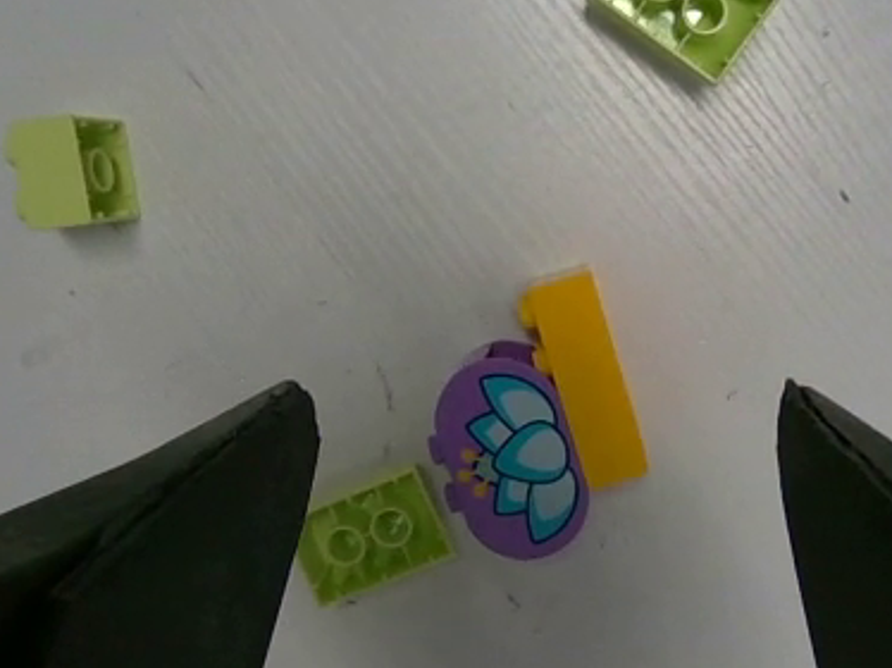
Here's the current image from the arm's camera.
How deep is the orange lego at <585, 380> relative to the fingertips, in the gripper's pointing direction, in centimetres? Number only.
7.5
